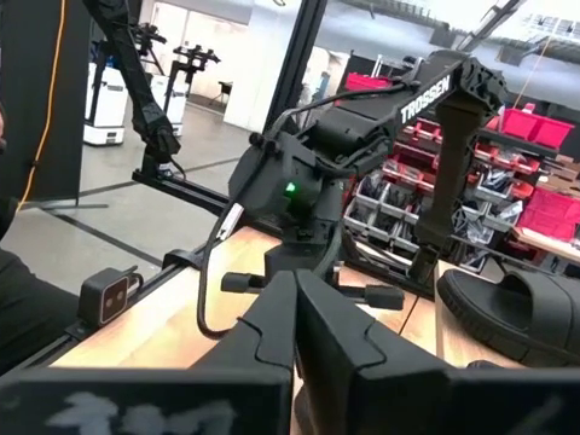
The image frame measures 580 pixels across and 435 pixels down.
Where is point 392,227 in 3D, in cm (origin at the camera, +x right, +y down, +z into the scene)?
(54.0, 5.5, 216.5)

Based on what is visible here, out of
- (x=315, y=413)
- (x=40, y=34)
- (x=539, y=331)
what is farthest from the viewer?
(x=40, y=34)

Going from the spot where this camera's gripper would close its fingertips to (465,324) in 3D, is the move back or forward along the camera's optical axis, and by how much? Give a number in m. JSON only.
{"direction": "forward", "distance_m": 0.204}

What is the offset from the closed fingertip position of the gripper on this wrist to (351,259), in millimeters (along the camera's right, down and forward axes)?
(109, 57, 621)

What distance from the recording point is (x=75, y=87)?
2000 millimetres

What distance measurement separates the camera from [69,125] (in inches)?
80.58

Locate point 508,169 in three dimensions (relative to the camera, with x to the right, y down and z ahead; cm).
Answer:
(103.0, -22.7, 196.2)

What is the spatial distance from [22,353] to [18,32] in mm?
1693

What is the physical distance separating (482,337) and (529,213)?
206.0 centimetres

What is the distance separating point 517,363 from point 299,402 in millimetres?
180

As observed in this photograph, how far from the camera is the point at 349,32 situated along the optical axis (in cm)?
428.4

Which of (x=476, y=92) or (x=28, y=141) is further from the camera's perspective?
(x=28, y=141)

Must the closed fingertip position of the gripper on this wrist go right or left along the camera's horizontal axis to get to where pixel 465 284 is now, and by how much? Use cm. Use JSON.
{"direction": "right", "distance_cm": 14.1}

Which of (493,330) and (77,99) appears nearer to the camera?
(493,330)

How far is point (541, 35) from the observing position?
379.3cm

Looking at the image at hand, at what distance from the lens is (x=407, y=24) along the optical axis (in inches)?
162.61

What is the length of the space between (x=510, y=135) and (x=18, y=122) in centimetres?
237.4

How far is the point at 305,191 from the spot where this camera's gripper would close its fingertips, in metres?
0.262

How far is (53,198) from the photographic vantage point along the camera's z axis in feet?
6.935

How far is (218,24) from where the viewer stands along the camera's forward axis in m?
4.579

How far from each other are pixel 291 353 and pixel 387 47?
460.8cm

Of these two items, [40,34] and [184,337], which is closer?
[184,337]

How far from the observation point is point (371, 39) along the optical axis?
422.7cm

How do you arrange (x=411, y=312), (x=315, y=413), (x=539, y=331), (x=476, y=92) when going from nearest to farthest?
(x=315, y=413)
(x=539, y=331)
(x=476, y=92)
(x=411, y=312)

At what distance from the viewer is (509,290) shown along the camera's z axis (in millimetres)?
336

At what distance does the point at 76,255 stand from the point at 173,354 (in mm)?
1613

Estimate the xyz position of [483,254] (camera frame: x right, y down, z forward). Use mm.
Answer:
(969, 186, 2067)
